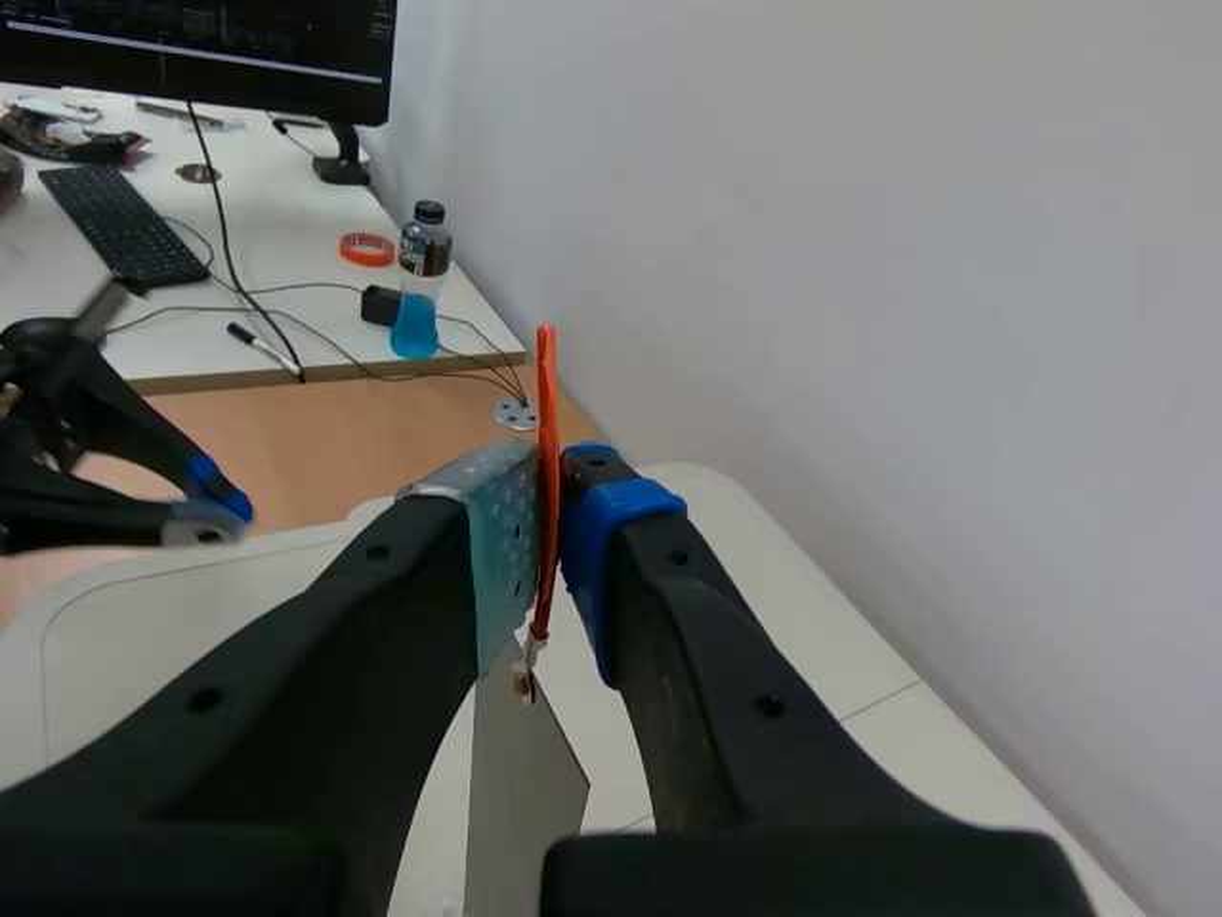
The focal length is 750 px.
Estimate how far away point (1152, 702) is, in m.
0.547
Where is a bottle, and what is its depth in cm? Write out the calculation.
Pixel: (426, 243)
Endpoints: (413, 358), (430, 201)
Apparent size = √((430 - 413)² + (358 - 201)²) = 158 px
Actual size ≈ 22.2 cm
Depth = focal length · actual size / apparent size = 750 · 22.2 / 158 = 105.4 cm
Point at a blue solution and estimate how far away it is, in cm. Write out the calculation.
Pixel: (413, 335)
Endpoints: (415, 295), (415, 358)
Apparent size = 358 - 295 = 63 px
Actual size ≈ 8.9 cm
Depth = focal length · actual size / apparent size = 750 · 8.9 / 63 = 106.0 cm
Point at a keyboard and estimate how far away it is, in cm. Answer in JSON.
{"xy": [125, 230], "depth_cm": 109.9}
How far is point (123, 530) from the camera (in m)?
0.258
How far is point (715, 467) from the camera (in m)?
0.893
